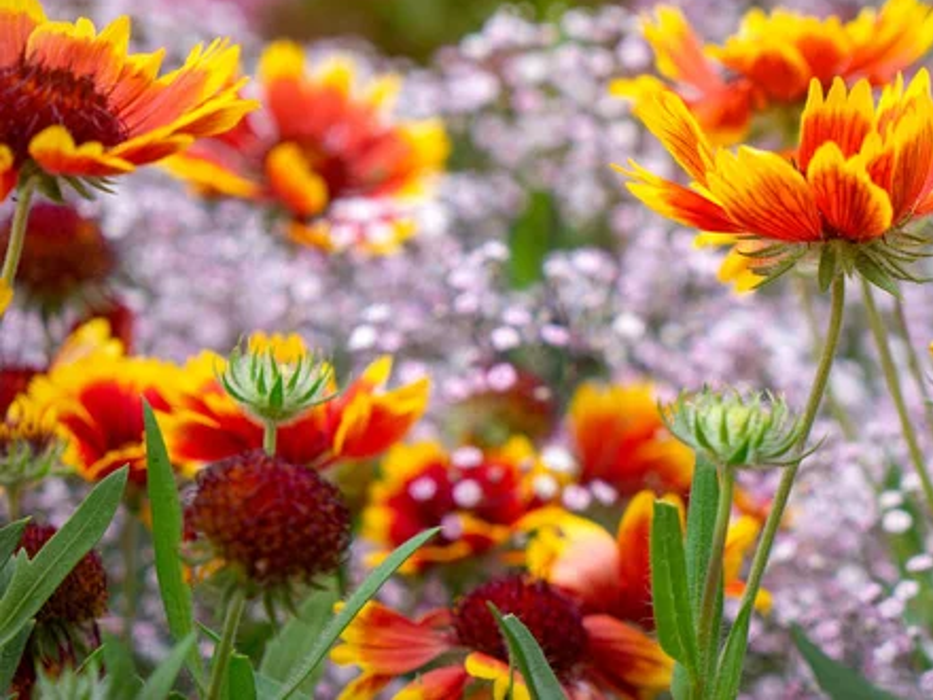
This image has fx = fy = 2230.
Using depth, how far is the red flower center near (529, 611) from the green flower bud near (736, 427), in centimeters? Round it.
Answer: 8 centimeters
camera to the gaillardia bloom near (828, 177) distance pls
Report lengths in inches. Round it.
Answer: 14 inches
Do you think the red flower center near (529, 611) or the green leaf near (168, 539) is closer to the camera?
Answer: the green leaf
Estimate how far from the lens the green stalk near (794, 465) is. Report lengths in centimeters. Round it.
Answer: 35 centimeters
